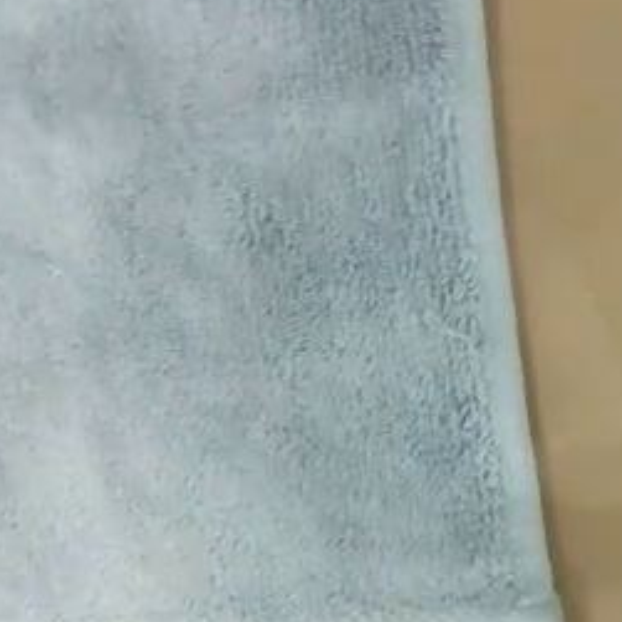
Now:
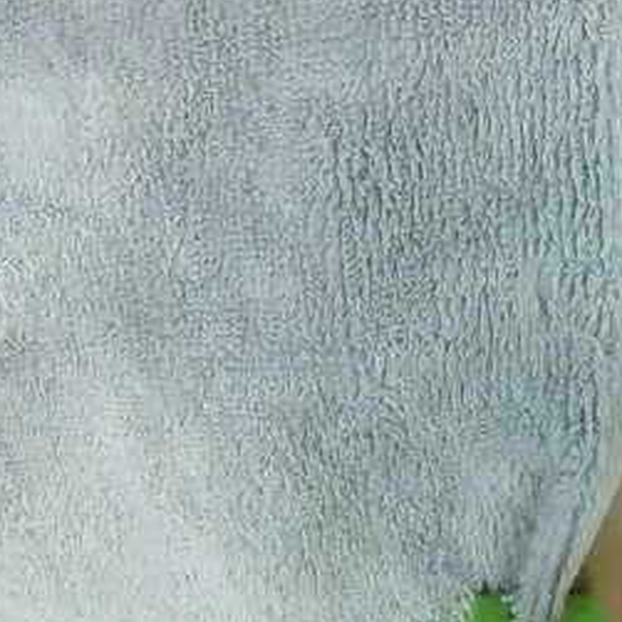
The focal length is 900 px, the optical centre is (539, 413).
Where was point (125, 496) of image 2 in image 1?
[91, 490]
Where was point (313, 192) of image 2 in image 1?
[230, 234]
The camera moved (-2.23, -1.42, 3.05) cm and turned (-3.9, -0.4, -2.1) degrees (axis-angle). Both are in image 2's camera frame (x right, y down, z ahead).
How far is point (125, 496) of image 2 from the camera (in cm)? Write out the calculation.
Same point in image 1: (91, 490)
Lens distortion: too large to triangulate
Depth by eye ~ 15.2 cm
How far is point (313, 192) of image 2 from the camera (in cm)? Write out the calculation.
Same point in image 1: (230, 234)
Lens distortion: too large to triangulate
Depth by eye ~ 13.1 cm
